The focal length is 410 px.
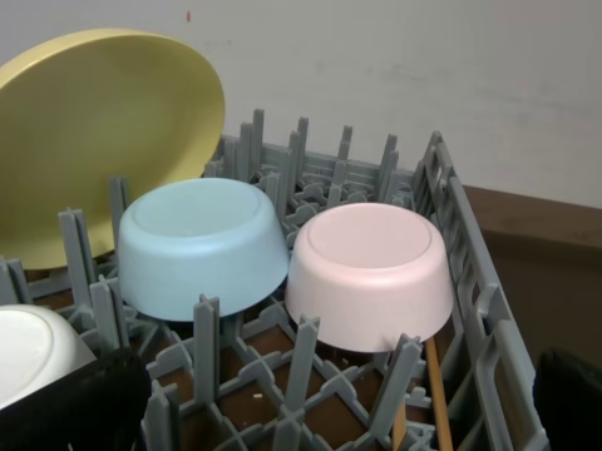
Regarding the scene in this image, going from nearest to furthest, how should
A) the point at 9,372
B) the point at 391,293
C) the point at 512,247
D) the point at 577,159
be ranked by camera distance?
1. the point at 9,372
2. the point at 391,293
3. the point at 512,247
4. the point at 577,159

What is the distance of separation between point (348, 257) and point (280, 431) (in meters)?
0.109

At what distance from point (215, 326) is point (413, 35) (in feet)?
1.522

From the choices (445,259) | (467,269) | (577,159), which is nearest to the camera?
(445,259)

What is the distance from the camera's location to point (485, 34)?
50.4 cm

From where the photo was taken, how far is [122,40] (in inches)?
8.72

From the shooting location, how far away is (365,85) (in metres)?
0.553

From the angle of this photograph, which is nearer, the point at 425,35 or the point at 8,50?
the point at 425,35

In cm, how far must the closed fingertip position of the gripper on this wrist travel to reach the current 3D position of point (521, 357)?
14.3

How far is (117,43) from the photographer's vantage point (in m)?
0.221

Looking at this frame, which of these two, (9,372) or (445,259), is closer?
(9,372)

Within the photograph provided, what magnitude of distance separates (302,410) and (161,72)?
8.86 inches

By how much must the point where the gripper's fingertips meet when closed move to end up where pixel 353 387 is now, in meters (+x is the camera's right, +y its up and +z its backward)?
(0.027, -0.071, -0.166)

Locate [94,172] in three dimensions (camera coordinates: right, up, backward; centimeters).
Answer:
(-13.8, 3.6, -28.6)

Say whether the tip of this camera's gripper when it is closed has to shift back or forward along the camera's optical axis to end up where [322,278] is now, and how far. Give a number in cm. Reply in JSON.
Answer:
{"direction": "forward", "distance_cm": 14.3}

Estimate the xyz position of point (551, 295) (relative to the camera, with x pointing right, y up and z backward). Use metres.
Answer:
(0.255, -0.071, -0.393)

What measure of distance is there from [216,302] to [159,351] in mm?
96

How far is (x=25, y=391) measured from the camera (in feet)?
0.500

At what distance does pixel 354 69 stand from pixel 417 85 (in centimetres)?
8.9

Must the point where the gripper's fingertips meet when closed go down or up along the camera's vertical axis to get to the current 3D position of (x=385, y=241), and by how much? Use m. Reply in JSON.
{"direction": "up", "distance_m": 0.024}

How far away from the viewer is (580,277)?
427 millimetres

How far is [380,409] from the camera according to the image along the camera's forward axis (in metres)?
0.231

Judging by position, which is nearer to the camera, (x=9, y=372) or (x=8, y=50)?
(x=9, y=372)

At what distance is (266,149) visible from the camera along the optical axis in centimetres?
55.1

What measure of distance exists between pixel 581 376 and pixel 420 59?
0.529m

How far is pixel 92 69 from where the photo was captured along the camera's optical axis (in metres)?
0.222

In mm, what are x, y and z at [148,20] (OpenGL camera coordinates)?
(-198, 268, -549)
